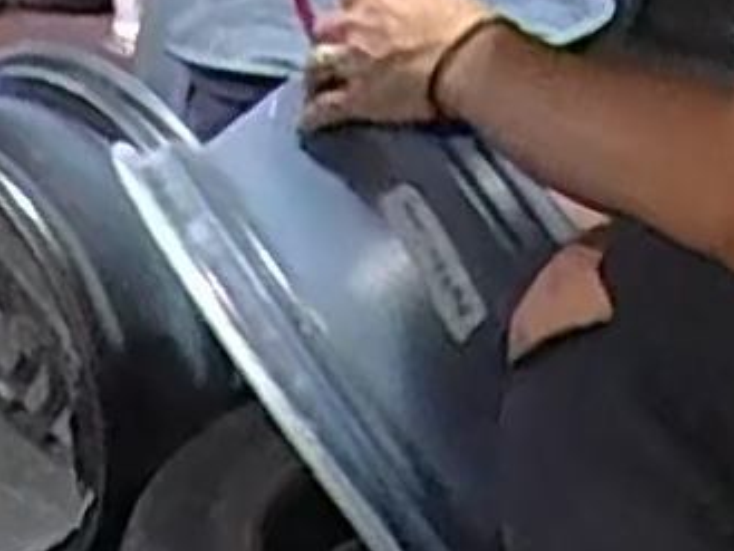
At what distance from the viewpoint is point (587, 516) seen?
0.736 m

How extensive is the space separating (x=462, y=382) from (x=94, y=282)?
0.383m

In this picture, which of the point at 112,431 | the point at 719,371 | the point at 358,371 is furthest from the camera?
the point at 112,431

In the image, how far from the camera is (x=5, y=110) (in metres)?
1.312

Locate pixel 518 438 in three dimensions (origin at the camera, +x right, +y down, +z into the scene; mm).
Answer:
(68, 73, 735)

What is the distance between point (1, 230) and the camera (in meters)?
1.196

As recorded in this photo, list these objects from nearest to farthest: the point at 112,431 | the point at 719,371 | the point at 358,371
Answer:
the point at 719,371, the point at 358,371, the point at 112,431

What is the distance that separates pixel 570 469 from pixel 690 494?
0.055 meters

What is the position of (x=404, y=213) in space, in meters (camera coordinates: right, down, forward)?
(0.021, -0.034, 0.911)

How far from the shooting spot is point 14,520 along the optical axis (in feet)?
4.482

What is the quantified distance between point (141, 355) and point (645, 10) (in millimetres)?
1455

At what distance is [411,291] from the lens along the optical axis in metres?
0.917

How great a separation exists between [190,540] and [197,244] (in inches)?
9.81

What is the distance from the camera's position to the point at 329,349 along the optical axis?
2.994 ft

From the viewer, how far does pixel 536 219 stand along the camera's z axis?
0.879 m

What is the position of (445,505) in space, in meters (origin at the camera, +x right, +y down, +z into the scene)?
(0.044, 0.129, 0.922)

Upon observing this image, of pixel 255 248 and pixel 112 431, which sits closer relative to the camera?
pixel 255 248

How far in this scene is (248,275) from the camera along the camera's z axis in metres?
0.918

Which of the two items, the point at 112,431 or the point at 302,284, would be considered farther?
the point at 112,431

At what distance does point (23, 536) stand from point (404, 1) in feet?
2.120

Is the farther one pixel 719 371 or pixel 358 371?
pixel 358 371

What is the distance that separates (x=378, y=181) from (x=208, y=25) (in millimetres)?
596

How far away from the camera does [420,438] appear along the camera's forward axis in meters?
0.920
